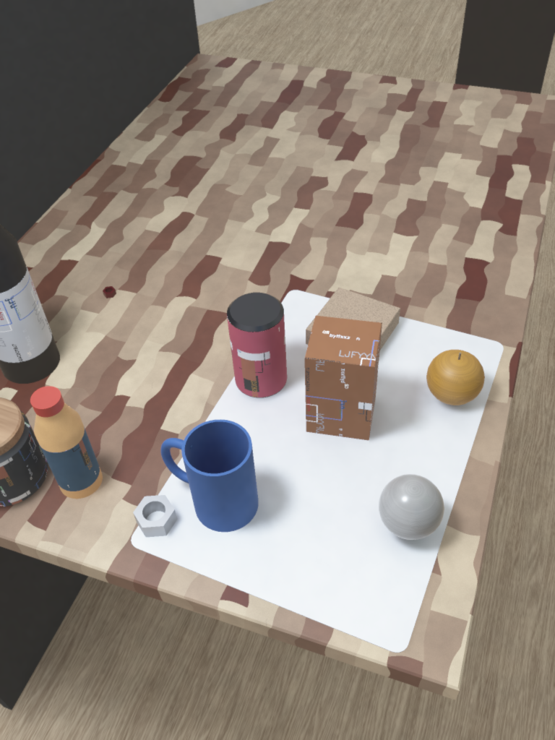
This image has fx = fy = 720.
How far off is the bottle at (x=65, y=444) from whoever took this picture?
A. 73.8 centimetres
B. 132.4 centimetres
C. 237.3 centimetres
A
How far is the nut at (x=151, y=507) from me, looking through this camera?
A. 78.3 centimetres
B. 156.0 centimetres
C. 55.5 centimetres
D. 110.6 centimetres
A
Is the point at (x=87, y=489) farther from the camera than the point at (x=279, y=255), or is it the other way around?
A. the point at (x=279, y=255)
B. the point at (x=87, y=489)
A
What's the depth of the mug at (x=217, y=491) in this frame?
A. 8.9 centimetres
B. 17.8 centimetres
C. 71.3 centimetres
D. 35.6 centimetres
C
